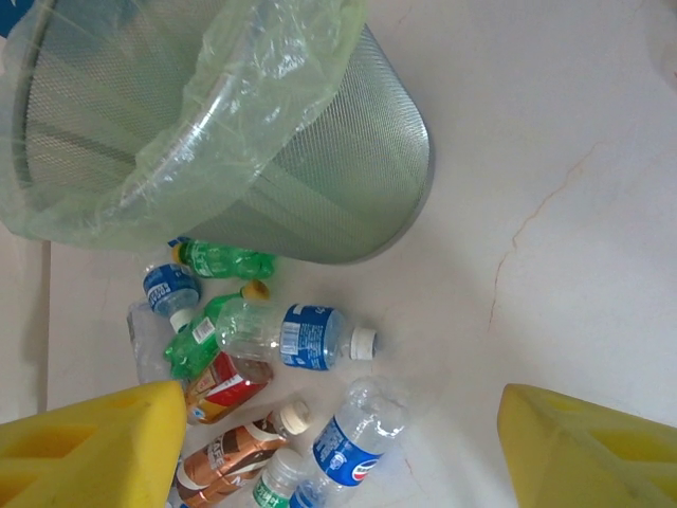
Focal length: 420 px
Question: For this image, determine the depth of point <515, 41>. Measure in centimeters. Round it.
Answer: approx. 41 cm

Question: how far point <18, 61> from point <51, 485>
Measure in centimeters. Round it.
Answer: approx. 38 cm

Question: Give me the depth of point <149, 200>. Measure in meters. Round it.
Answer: approx. 0.21 m

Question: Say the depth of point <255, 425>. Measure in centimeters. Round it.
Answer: approx. 44 cm

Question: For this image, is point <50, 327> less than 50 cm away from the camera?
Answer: no

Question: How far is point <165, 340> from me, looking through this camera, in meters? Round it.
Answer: approx. 0.55 m

